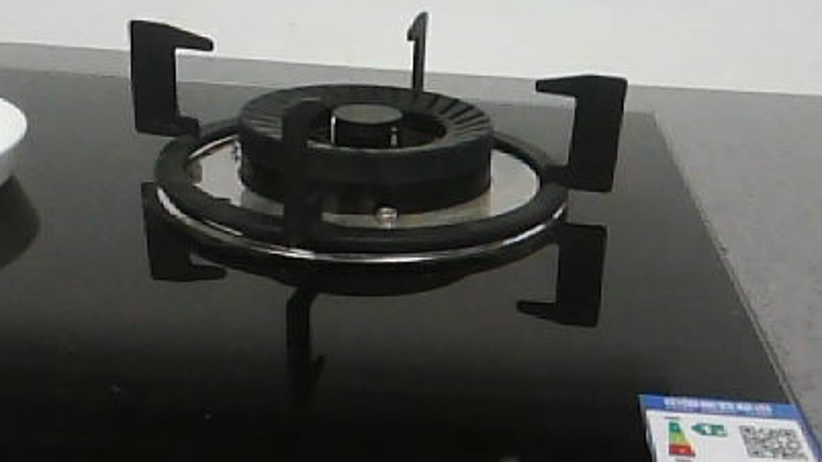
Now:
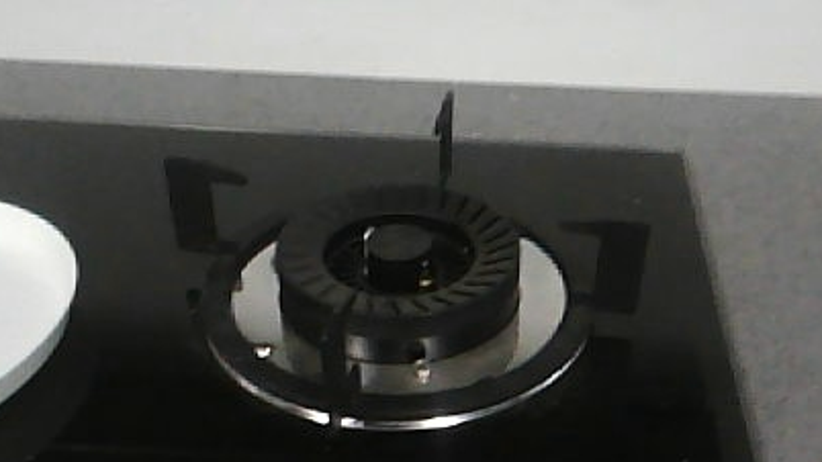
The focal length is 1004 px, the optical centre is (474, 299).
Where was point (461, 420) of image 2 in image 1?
[427, 257]
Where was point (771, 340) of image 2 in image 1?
[750, 230]
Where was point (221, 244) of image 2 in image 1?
[182, 121]
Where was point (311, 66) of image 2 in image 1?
[286, 55]
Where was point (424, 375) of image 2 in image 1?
[389, 217]
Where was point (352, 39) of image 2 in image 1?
[328, 28]
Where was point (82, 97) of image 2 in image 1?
[53, 63]
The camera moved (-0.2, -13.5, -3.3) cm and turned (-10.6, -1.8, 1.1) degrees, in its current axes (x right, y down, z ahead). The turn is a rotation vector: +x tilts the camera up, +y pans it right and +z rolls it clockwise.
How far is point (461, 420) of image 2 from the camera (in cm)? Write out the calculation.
Same point in image 1: (427, 257)
Lens distortion: small
Without the rotation = (427, 257) rotated by (10.6, 1.8, -1.1) degrees = (455, 68)
Disparity in y = 68 - 420 = -352 px
Pixels from centre = 68 - 299 = -231 px
Depth = (focal length · move down - pixels from centre · move ahead) / disparity = (1004 · (-13.5) - (-231) · (-3.3)) / (-352) = (-13554 - 762.3) / (-352) = -14316.3 / (-352) = 40.7 cm
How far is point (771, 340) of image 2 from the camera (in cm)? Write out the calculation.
Same point in image 1: (750, 230)
Lens distortion: small
Without the rotation = (750, 230) rotated by (10.6, 1.8, -1.1) degrees = (790, 31)
Disparity in y = 31 - 340 = -309 px
Pixels from centre = 31 - 299 = -268 px
Depth = (focal length · move down - pixels from centre · move ahead) / disparity = (1004 · (-13.5) - (-268) · (-3.3)) / (-309) = (-13554 - 884.4) / (-309) = -14438.4 / (-309) = 46.7 cm
